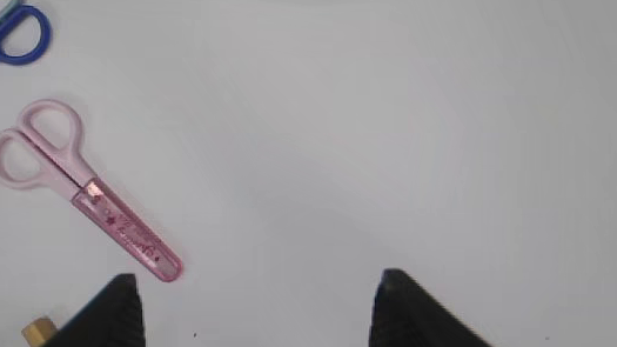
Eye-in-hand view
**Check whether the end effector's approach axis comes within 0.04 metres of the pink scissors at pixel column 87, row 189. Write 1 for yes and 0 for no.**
0

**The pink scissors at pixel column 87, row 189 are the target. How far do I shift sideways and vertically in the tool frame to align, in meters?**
left 0.086 metres / down 0.065 metres

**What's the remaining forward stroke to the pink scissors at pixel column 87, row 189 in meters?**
0.178 metres

